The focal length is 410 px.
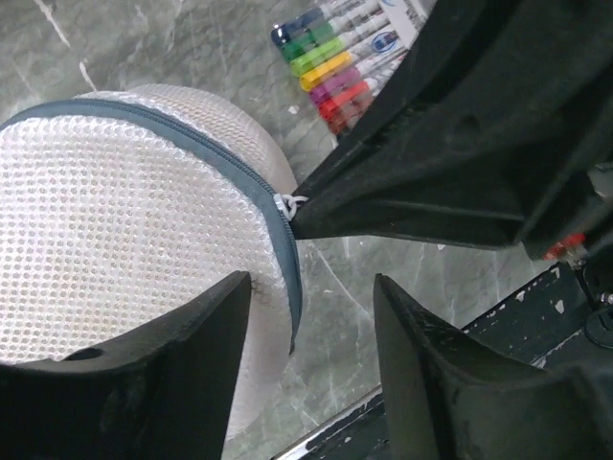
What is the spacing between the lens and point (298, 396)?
0.321 m

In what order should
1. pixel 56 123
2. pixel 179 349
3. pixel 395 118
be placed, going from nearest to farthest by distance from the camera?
1. pixel 179 349
2. pixel 395 118
3. pixel 56 123

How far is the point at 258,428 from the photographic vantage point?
31.7cm

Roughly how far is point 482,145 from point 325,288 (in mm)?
242

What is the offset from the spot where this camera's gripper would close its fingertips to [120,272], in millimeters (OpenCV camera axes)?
(-70, -3, 6)

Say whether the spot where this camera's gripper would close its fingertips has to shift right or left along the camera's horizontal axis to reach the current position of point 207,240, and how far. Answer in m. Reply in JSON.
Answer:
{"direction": "left", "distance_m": 0.037}

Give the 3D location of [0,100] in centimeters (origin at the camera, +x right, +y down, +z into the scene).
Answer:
(-20.3, -8.6, 28.3)

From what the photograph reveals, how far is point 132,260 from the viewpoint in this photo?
154 mm

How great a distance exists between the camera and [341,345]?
1.068 feet

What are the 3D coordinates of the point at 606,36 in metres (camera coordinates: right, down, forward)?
(0.046, -0.030, 0.061)

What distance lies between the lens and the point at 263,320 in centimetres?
14.9

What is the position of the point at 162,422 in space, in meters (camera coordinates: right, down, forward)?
(-0.026, 0.034, 0.075)

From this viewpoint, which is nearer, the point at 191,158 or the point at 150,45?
the point at 191,158

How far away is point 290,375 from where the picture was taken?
0.320 m

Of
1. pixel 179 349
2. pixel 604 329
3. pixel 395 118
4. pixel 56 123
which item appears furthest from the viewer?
pixel 604 329

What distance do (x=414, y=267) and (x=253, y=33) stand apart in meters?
0.219

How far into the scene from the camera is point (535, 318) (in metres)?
0.352

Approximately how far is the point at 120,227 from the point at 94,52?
0.662 feet

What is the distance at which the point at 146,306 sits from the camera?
0.511 feet

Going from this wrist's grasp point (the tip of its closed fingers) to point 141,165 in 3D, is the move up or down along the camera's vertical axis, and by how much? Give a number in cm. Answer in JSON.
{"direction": "up", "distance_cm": 4.1}

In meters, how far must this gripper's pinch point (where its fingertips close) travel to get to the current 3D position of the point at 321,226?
0.021

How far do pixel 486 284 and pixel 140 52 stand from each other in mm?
324

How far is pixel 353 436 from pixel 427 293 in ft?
0.424

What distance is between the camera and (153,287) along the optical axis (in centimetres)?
15.4

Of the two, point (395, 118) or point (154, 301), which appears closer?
point (395, 118)

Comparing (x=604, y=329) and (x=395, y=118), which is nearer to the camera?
(x=395, y=118)

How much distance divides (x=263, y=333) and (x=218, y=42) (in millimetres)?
238
